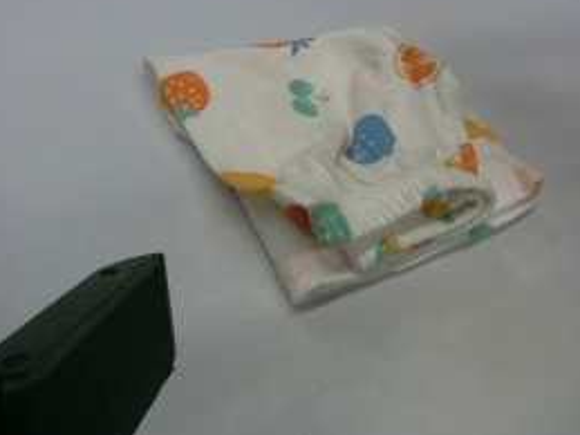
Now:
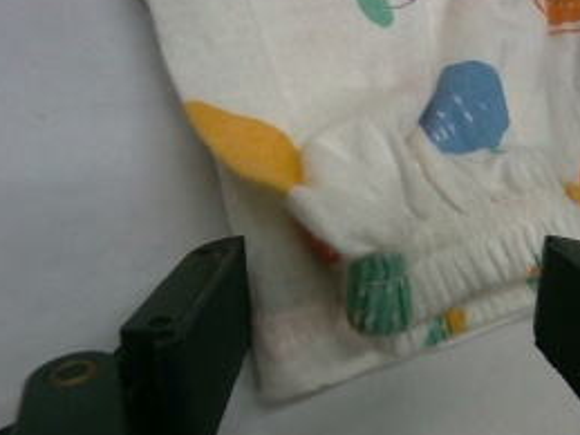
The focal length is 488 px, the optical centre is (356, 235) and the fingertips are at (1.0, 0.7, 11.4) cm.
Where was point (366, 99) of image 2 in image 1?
[308, 149]
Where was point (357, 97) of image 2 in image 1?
[304, 150]
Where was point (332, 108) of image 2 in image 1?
[291, 158]
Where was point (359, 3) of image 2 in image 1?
[296, 109]
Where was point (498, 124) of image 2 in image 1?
[389, 141]
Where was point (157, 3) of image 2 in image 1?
[196, 138]
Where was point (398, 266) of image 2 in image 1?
[334, 208]
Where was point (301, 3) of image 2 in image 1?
[264, 118]
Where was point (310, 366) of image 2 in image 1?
[311, 277]
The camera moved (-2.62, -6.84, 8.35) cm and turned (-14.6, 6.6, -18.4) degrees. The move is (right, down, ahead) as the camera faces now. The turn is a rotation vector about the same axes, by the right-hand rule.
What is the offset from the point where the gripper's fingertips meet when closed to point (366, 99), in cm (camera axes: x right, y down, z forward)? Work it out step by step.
In image 1: (308, 149)
Lens distortion: small
With the camera's turn undone = (308, 149) rotated by (14.6, -6.6, 18.4) degrees = (299, -11)
Disparity in y = -11 - 99 = -110 px
Pixels from centre = -11 - 235 = -246 px
Depth = (focal length · move down - pixels from centre · move ahead) / disparity = (488 · (-6.84) - (-246) · 8.35) / (-110) = (-3337.92 - (-2054.1)) / (-110) = -1283.82 / (-110) = 11.7 cm
Right of the camera = (x - centre x) · depth / focal length = (366 - 356) · 11.7 / 488 = 0.2 cm
Down from the camera = (y - centre y) · depth / focal length = (99 - 235) · 11.7 / 488 = -3.3 cm
From the fingertips = (right, down, depth) - fingertips = (0.2, -3.3, 11.7) - (1.0, 0.7, 11.4) = (-0.8, -4.0, 0.3) cm
Between the fingers? no
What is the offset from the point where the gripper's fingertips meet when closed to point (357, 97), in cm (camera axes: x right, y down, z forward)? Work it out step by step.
In image 1: (304, 150)
Lens distortion: small
With the camera's turn undone = (304, 150) rotated by (14.6, -6.6, 18.4) degrees = (294, -11)
Disparity in y = -11 - 97 = -108 px
Pixels from centre = -11 - 235 = -246 px
Depth = (focal length · move down - pixels from centre · move ahead) / disparity = (488 · (-6.84) - (-246) · 8.35) / (-108) = (-3337.92 - (-2054.1)) / (-108) = -1283.82 / (-108) = 11.9 cm
Right of the camera = (x - centre x) · depth / focal length = (357 - 356) · 11.9 / 488 = 0.0 cm
Down from the camera = (y - centre y) · depth / focal length = (97 - 235) · 11.9 / 488 = -3.4 cm
From the fingertips = (right, down, depth) - fingertips = (0.0, -3.4, 11.9) - (1.0, 0.7, 11.4) = (-1.0, -4.1, 0.5) cm
Between the fingers? no
